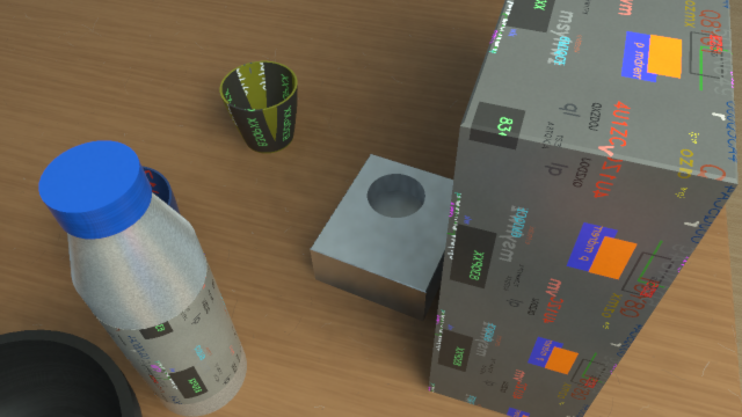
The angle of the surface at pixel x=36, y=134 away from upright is 90°.
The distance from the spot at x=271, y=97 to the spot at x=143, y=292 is 0.22 m.
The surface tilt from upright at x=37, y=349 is 3°.
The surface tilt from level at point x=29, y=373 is 70°.
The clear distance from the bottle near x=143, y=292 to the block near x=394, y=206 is 0.05 m.
